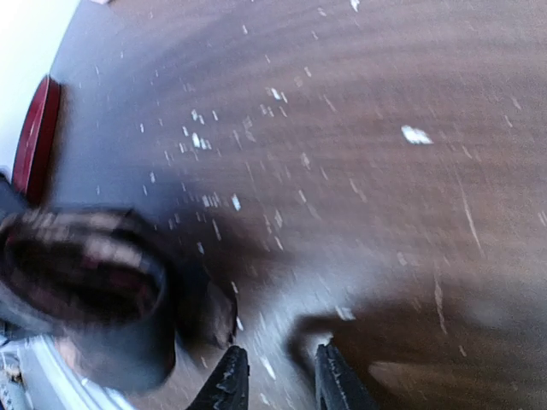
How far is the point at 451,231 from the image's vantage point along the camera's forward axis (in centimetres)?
7.8

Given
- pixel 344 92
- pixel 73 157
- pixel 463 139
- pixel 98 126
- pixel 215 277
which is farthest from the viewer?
pixel 73 157

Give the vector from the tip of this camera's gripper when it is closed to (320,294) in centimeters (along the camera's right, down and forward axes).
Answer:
(1.4, -2.2, 0.7)

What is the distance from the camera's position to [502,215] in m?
0.07

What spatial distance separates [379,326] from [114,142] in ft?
0.70

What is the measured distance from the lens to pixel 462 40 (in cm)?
7.9

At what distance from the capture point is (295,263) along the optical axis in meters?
0.11

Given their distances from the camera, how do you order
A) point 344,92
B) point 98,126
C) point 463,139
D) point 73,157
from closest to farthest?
1. point 463,139
2. point 344,92
3. point 98,126
4. point 73,157

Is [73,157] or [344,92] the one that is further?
[73,157]

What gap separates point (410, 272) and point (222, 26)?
0.16m

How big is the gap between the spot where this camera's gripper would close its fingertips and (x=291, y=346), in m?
0.01

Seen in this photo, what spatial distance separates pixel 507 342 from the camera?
6.3cm

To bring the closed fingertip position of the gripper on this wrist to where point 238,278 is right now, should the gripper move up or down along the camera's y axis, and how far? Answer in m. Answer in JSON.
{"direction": "up", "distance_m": 0.023}

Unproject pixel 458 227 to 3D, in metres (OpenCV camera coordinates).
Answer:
(0.056, 0.008, 0.077)

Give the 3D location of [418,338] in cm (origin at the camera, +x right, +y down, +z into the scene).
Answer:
(4.5, 4.4, 7.9)

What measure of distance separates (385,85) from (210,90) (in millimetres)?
90

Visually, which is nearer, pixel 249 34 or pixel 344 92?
pixel 344 92

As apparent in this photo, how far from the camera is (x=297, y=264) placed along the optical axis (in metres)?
0.10

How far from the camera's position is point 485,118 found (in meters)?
0.07

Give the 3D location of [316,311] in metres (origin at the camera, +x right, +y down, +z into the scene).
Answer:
(0.014, 0.039, 0.099)

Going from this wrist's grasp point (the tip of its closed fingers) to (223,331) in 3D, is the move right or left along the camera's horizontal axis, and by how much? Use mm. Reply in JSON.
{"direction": "left", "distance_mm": 26}

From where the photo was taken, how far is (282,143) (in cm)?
11.5

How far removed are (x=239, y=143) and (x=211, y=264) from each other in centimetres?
5.6

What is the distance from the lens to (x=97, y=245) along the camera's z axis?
0.09 metres

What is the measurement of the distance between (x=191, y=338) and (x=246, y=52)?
14.7 centimetres

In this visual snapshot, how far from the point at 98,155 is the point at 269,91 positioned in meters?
0.17

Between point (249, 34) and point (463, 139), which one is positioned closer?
point (463, 139)
